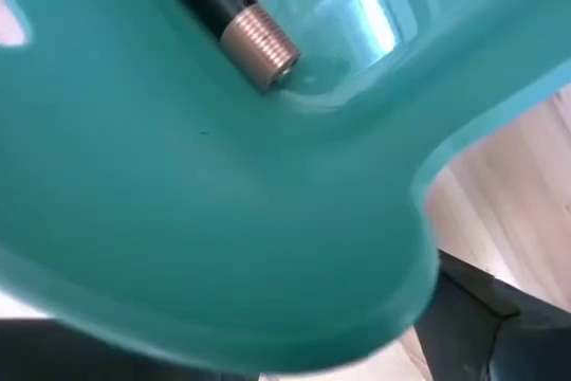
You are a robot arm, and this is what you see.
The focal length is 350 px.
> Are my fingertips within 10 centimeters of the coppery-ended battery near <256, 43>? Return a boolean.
true
